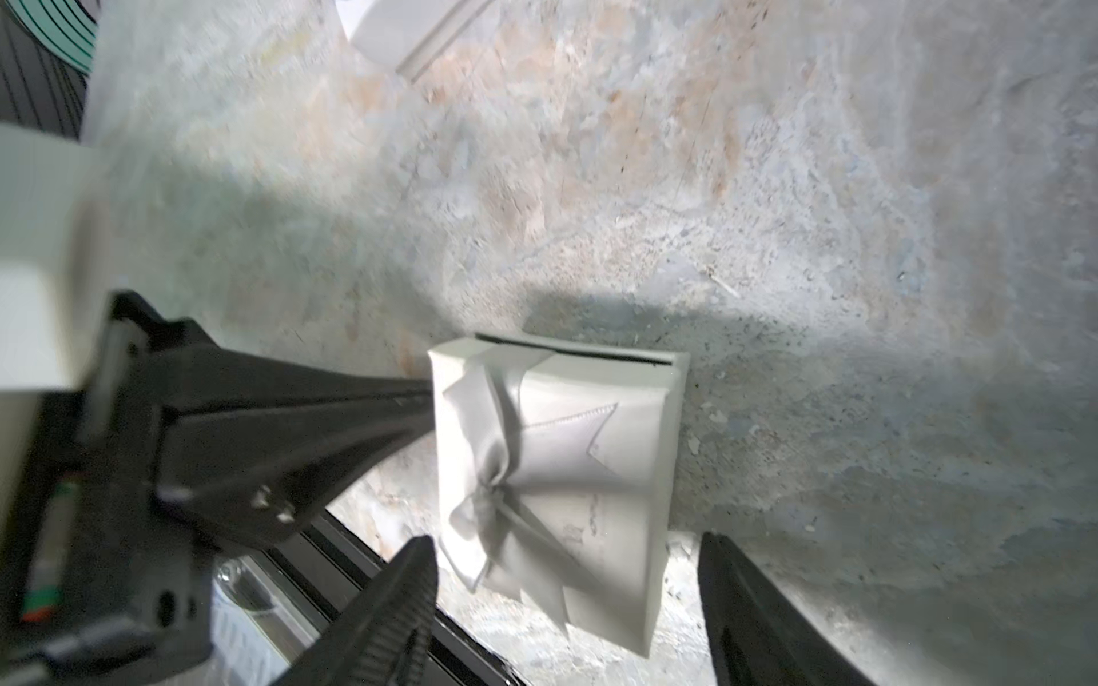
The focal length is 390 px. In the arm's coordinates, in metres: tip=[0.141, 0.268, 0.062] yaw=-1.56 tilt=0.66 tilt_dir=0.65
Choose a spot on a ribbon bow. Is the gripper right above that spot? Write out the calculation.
Ribbon bow: at (535, 458)
Spot straight below the gripper: (624, 489)
Offset right in the image ≈ -0.012 m
Offset up in the image ≈ 0.020 m
Image right, in the arm's axes = (cos(yaw), sin(yaw)) = (cos(-1.56), sin(-1.56)) = (0.011, -1.000)
Image up, in the arm's axes = (-sin(yaw), cos(yaw)) = (1.000, 0.011)
Move = offset right × image right + offset up × image up = -0.012 × (0.011, -1.000) + 0.020 × (1.000, 0.011) = (0.020, 0.012) m
Target = tip + move = (0.141, 0.268) + (0.020, 0.012) = (0.161, 0.280) m
Length of the move = √(0.020² + 0.012²) = 0.023 m
Lined up (within 0.02 m)? 0.023 ≥ 0.02, so no
